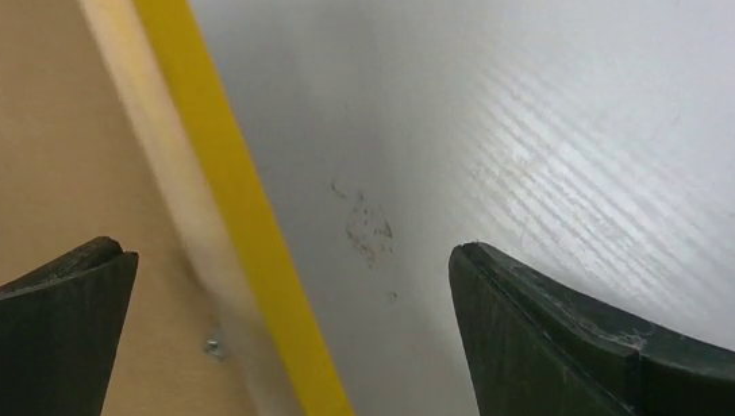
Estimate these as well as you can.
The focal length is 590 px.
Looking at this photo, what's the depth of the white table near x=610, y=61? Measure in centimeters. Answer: 19.1
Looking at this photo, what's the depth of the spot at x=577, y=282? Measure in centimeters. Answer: 18.7
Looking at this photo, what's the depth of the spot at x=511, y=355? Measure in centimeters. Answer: 11.4
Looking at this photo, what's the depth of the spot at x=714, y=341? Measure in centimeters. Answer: 16.9
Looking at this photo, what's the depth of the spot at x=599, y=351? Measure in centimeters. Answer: 8.4
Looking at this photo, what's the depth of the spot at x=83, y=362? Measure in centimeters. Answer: 11.4
